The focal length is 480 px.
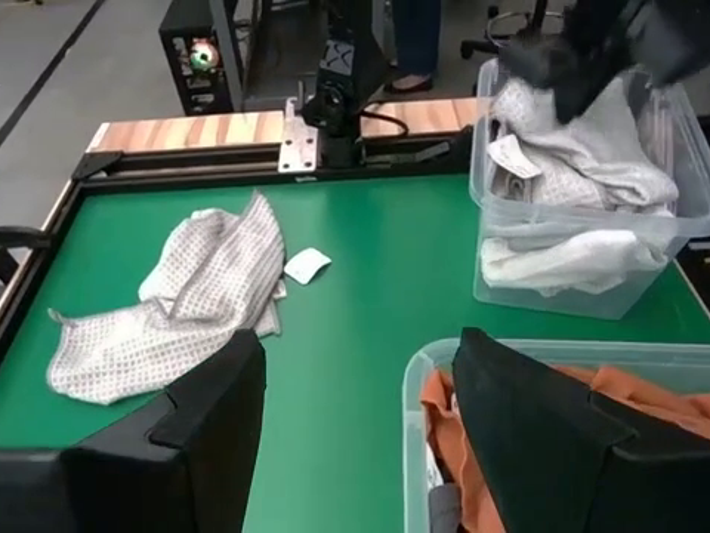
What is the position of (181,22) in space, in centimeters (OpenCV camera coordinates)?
(-74.3, -103.6, 197.8)

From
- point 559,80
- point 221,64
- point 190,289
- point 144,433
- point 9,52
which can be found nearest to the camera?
point 144,433

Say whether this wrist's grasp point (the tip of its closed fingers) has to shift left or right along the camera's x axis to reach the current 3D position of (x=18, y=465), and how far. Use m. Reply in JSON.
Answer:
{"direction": "left", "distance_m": 0.025}

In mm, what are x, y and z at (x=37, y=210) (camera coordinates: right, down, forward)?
(-1389, -243, 1968)

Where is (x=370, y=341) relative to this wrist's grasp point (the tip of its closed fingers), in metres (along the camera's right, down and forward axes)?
(0.014, 0.055, 0.373)

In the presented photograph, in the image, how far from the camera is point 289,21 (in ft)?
8.313

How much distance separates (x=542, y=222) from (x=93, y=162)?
0.613 m

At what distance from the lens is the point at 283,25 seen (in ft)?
8.181

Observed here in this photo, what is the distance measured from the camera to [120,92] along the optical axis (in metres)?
2.637

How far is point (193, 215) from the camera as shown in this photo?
0.596 metres

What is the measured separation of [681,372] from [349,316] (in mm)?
285

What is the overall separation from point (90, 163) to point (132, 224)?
15.1cm

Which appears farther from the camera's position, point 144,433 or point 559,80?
point 559,80

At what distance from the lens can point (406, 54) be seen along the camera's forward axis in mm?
2224

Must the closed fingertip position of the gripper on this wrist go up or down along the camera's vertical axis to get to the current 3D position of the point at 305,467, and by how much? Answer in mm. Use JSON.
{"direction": "down", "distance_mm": 150}

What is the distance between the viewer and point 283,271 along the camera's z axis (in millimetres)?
545

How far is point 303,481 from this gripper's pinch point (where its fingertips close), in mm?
327

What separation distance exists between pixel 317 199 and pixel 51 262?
1.134 ft

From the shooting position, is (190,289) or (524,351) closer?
(524,351)

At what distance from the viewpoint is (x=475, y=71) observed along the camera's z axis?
2.456 m

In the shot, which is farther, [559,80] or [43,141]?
[43,141]

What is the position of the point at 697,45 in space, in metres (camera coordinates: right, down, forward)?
(0.236, -0.153, 0.353)

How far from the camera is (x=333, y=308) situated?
0.511 m

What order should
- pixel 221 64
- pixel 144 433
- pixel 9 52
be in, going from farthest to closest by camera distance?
pixel 9 52, pixel 221 64, pixel 144 433

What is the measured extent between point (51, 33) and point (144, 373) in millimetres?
3907

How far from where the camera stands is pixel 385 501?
15.03 inches

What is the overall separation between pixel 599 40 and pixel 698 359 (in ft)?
0.820
